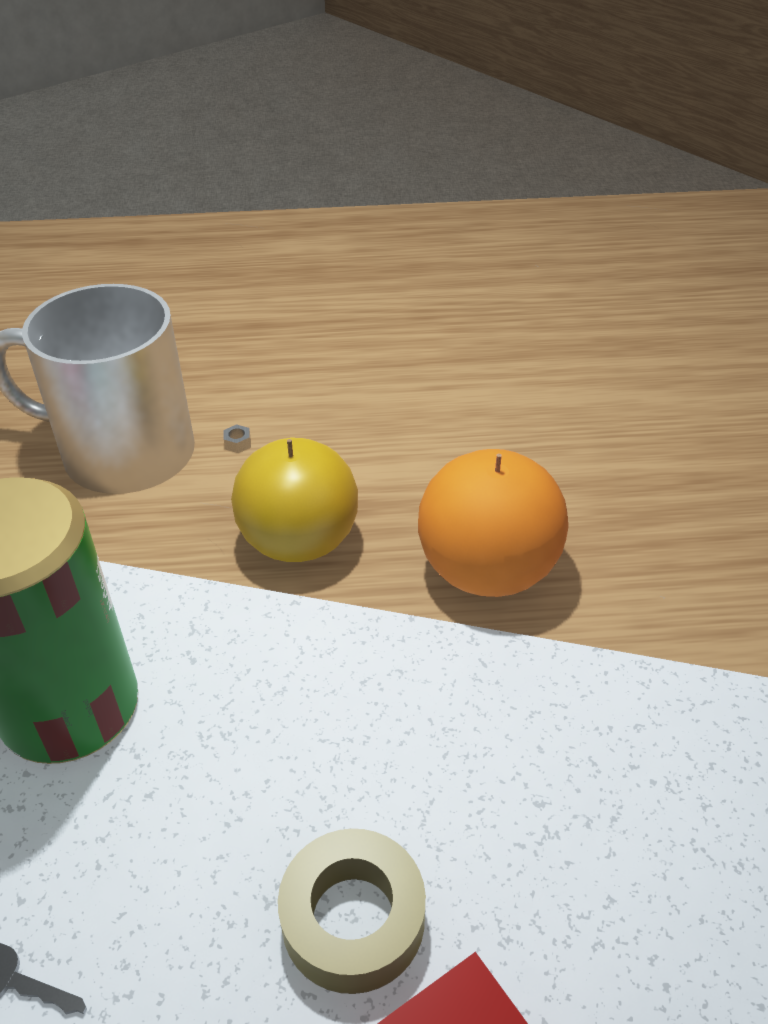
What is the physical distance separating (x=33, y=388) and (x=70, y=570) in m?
0.315

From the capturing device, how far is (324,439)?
600 mm

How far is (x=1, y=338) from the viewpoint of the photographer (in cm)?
54.6

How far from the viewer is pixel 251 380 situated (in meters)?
0.646

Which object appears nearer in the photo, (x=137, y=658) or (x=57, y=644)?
(x=57, y=644)

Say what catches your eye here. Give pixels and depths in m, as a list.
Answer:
- can (57, 630): 0.376 m
- mug (110, 399): 0.518 m

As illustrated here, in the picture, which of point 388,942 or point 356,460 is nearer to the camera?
point 388,942

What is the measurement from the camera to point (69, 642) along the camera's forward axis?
384mm

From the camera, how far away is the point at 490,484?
0.464 meters

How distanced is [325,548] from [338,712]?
91mm

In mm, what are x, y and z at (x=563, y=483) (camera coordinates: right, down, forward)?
(107, -17, 569)

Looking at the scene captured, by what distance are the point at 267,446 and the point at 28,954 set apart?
25.8 cm

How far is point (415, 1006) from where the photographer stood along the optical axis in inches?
12.24

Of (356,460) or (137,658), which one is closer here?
(137,658)

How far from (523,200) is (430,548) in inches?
18.45

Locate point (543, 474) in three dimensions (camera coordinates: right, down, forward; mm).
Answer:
(80, -19, 477)

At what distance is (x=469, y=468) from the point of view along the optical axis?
0.474 meters

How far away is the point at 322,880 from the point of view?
381 millimetres
